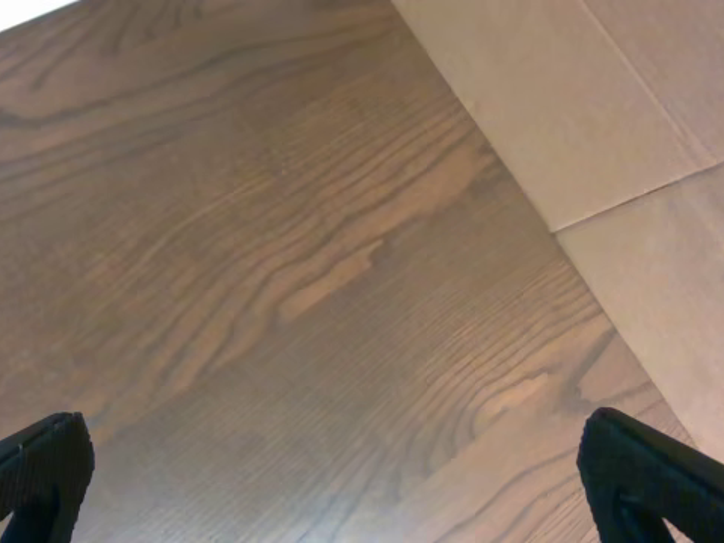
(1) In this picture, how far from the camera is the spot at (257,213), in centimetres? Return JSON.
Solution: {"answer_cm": 43}
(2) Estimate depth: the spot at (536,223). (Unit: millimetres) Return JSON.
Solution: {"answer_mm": 503}
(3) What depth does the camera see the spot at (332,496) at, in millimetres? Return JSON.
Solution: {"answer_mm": 406}
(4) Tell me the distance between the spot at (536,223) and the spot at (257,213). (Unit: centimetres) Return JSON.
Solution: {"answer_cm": 28}
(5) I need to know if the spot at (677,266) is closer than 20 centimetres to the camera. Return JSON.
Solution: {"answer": false}
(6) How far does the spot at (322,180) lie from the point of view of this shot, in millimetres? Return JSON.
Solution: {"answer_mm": 455}
